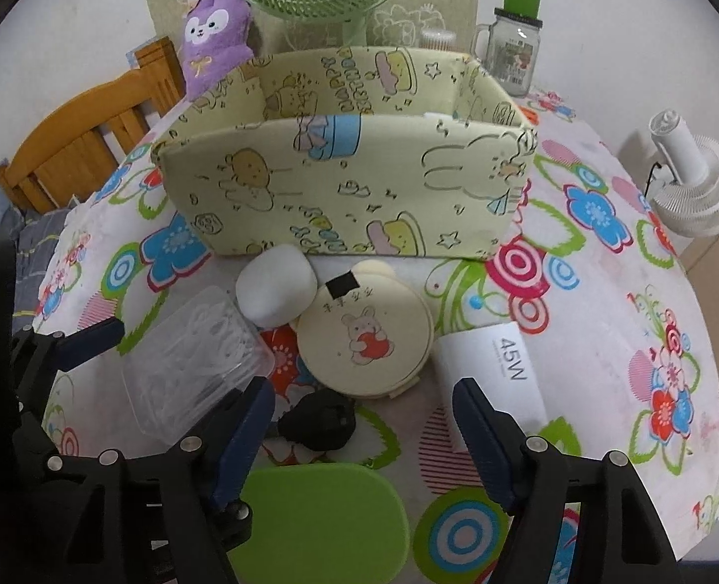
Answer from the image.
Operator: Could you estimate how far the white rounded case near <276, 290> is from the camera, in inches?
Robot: 6.5in
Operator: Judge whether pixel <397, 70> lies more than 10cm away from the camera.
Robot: Yes
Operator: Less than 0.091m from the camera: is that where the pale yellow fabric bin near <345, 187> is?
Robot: No
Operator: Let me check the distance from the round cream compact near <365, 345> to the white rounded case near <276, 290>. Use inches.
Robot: 2.2in
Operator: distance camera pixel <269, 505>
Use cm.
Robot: 11.7cm
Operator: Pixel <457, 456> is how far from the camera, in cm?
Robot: 13.2cm
